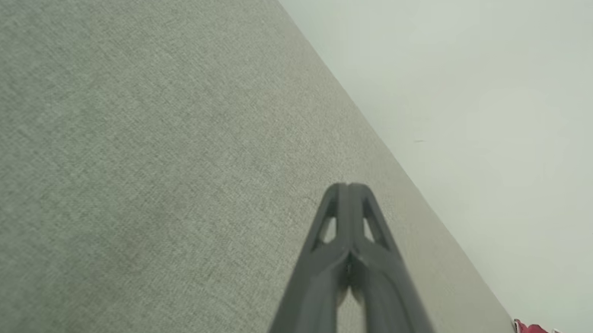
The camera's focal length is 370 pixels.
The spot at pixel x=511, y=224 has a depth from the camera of 72 centimeters.
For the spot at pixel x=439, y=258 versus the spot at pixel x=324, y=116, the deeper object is the spot at pixel x=439, y=258.
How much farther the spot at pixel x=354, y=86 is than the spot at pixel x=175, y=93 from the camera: 42 centimeters.
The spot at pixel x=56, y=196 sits 15 centimeters from the camera.
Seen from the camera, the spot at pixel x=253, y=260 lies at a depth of 20 centimeters.
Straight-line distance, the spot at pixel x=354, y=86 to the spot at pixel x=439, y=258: 33 centimeters.
